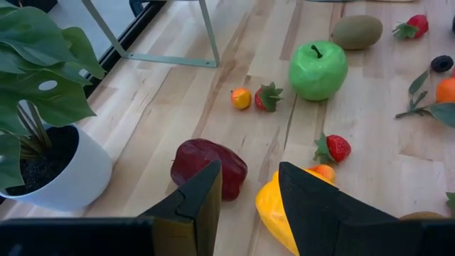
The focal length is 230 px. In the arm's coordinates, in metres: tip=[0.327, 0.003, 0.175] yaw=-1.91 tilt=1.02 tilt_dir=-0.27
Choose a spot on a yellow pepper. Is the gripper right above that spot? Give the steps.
Yellow pepper: at (269, 203)
Going straight down, the gripper lands at: (257, 246)
Error right in the image ≈ 0.013 m
Error up in the image ≈ 0.023 m
Image right, in the arm's axes = (cos(yaw), sin(yaw)) = (cos(-1.91), sin(-1.91)) = (-0.333, -0.943)
Image up, in the arm's axes = (-sin(yaw), cos(yaw)) = (0.943, -0.333)
Move = error right * image right + error up * image up = 0.013 * (-0.333, -0.943) + 0.023 * (0.943, -0.333) = (0.017, -0.020) m
New position = tip + move = (0.327, 0.003) + (0.017, -0.020) = (0.344, -0.017) m
Length of the move = sqrt(0.017^2 + (-0.020)^2) = 0.026 m
Lined up (within 0.02 m)? 0.026 >= 0.02, so no
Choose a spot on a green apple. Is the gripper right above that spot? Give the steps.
Green apple: at (318, 70)
Going straight down, the gripper lands at: (257, 246)
Error right in the image ≈ 0.090 m
Error up in the image ≈ 0.179 m
Image right, in the arm's axes = (cos(yaw), sin(yaw)) = (cos(-1.91), sin(-1.91)) = (-0.333, -0.943)
Image up, in the arm's axes = (-sin(yaw), cos(yaw)) = (0.943, -0.333)
Move = error right * image right + error up * image up = 0.090 * (-0.333, -0.943) + 0.179 * (0.943, -0.333) = (0.139, -0.144) m
New position = tip + move = (0.327, 0.003) + (0.139, -0.144) = (0.466, -0.141) m
Length of the move = sqrt(0.139^2 + (-0.144)^2) = 0.200 m
Lined up (within 0.02 m)? 0.200 >= 0.02, so no
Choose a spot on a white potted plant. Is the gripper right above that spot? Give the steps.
White potted plant: at (55, 164)
Going straight down, the gripper lands at: (257, 246)
Error right in the image ≈ -0.214 m
Error up in the image ≈ 0.072 m
Image right, in the arm's axes = (cos(yaw), sin(yaw)) = (cos(-1.91), sin(-1.91)) = (-0.333, -0.943)
Image up, in the arm's axes = (-sin(yaw), cos(yaw)) = (0.943, -0.333)
Move = error right * image right + error up * image up = -0.214 * (-0.333, -0.943) + 0.072 * (0.943, -0.333) = (0.139, 0.178) m
New position = tip + move = (0.327, 0.003) + (0.139, 0.178) = (0.466, 0.181) m
Length of the move = sqrt(0.139^2 + 0.178^2) = 0.226 m
Lined up (within 0.02 m)? 0.226 >= 0.02, so no
